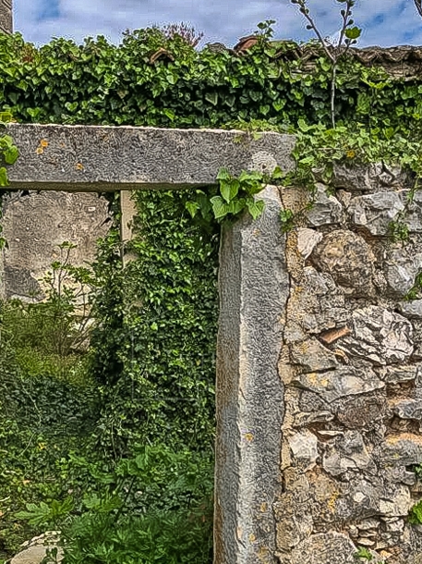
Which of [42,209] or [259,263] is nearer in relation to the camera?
[259,263]

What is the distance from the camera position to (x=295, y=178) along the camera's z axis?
3.05m

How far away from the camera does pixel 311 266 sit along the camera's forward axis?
10.1 feet

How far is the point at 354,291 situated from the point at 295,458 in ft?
2.60

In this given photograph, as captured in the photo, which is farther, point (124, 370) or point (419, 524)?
point (124, 370)

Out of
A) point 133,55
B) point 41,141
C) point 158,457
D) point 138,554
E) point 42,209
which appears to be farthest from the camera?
point 42,209

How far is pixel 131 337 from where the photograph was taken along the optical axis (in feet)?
20.7

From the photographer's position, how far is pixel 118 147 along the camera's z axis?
287 centimetres

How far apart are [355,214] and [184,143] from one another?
32.6 inches

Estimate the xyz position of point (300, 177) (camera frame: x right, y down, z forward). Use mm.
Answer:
(383, -445, 3039)

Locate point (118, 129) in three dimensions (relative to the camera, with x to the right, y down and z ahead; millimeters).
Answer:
(-378, -614, 2879)

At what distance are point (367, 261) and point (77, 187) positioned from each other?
132cm

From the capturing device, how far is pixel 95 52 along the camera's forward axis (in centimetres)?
594

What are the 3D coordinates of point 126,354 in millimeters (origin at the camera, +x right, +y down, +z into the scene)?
(-791, 675, 6375)

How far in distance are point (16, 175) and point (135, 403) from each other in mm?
3834

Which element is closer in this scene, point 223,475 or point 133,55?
point 223,475

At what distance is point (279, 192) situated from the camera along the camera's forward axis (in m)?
3.04

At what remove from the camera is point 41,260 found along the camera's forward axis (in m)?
11.3

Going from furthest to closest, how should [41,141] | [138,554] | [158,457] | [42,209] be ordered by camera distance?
1. [42,209]
2. [158,457]
3. [138,554]
4. [41,141]

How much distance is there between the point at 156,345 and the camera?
6.37 meters

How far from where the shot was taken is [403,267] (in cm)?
322

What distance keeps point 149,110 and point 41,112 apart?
91 cm

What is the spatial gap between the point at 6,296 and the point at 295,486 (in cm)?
868
